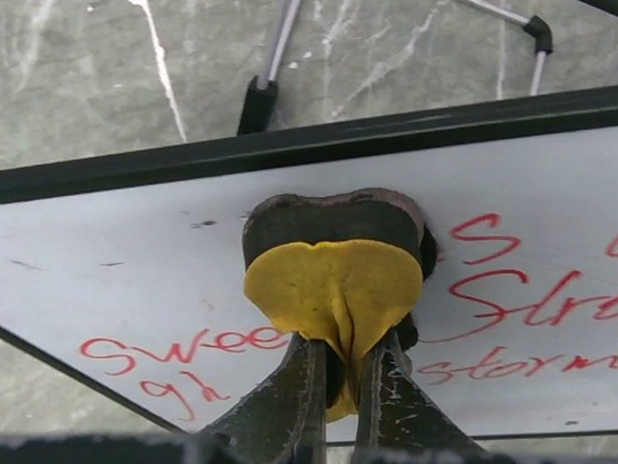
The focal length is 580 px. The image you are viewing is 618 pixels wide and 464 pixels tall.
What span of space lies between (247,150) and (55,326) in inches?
3.83

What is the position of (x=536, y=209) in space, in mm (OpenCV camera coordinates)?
(53, -5, 128)

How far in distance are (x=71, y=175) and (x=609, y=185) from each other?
0.383 ft

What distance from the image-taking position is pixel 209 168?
0.125 m

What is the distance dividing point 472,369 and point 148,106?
225 mm

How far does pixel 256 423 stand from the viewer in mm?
83

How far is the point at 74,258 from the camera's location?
0.501ft

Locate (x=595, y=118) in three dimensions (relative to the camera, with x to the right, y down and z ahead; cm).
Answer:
(5.6, -2.2, 10.8)

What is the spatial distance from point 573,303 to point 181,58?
25.4cm

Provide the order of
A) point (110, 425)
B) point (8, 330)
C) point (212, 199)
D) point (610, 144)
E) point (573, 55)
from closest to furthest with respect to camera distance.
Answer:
point (610, 144) → point (212, 199) → point (8, 330) → point (110, 425) → point (573, 55)

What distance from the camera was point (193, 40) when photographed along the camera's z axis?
33.6cm

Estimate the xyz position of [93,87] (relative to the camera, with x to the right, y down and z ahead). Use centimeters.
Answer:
(-11.2, -7.6, 32.7)

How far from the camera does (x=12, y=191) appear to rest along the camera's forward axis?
136mm

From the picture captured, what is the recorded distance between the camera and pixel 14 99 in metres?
0.322

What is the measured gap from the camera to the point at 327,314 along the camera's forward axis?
0.407ft

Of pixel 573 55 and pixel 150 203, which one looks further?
pixel 573 55

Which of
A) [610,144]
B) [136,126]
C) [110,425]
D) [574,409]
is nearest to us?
[610,144]

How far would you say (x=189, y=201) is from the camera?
133mm

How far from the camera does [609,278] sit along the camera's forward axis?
5.82 inches

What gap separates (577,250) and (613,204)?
0.018m

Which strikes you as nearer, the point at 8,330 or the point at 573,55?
the point at 8,330

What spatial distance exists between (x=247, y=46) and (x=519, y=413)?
243 millimetres
